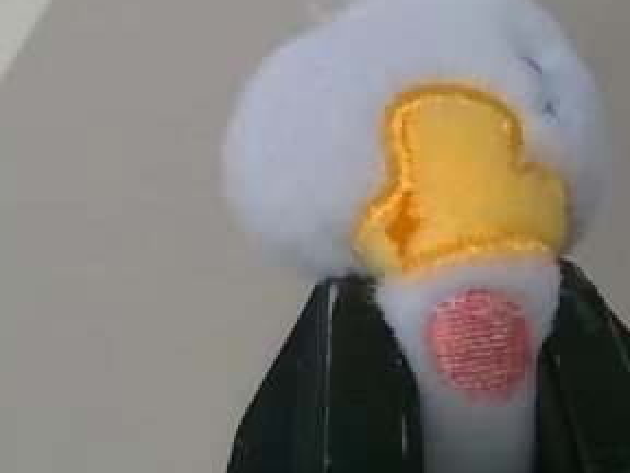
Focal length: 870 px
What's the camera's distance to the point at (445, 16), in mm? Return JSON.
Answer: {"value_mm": 91}
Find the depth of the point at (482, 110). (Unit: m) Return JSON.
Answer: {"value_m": 0.084}
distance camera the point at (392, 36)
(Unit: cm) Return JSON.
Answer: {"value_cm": 9.0}
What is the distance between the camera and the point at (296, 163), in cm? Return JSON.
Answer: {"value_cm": 8.7}
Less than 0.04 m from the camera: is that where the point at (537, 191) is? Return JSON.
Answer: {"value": false}
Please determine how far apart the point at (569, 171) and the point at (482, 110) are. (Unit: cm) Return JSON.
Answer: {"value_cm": 1.1}
